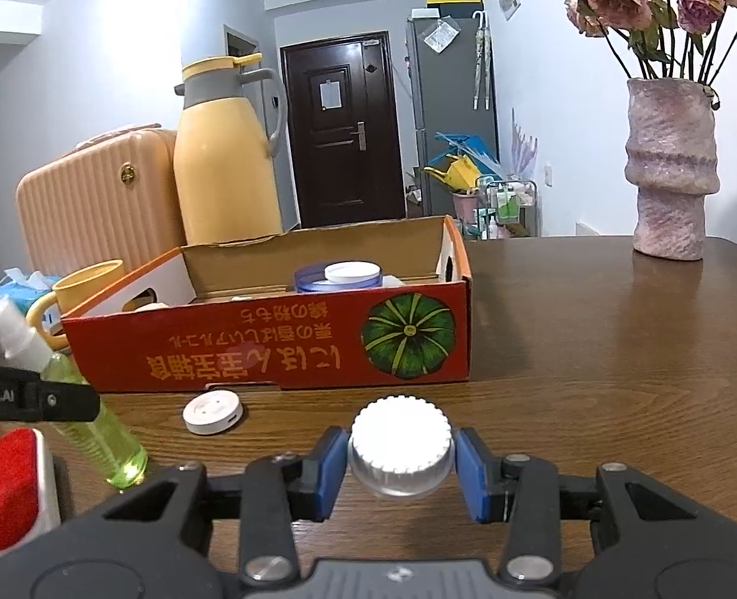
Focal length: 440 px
Which sits closer to the camera, the white ribbed cap at pixel (400, 449) or the white round disc at pixel (214, 410), in this frame?

The white ribbed cap

I need to know if point (129, 331) is closer than 20 inches to the camera. Answer yes or no.

Yes

what is distance of point (581, 68) to the camera
No need to be exact.

48 inches

